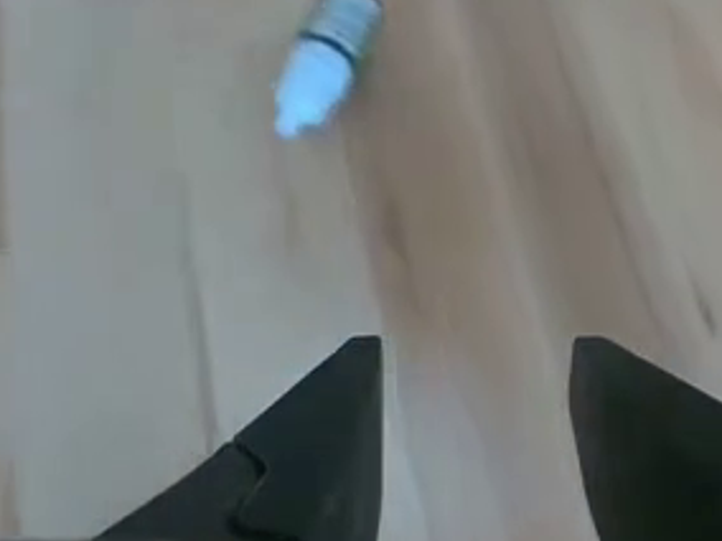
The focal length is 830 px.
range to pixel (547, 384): 8 in
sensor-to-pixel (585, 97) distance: 10 in
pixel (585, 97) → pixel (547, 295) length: 3 in
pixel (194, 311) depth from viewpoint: 8 in
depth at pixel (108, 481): 7 in
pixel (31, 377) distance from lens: 8 in
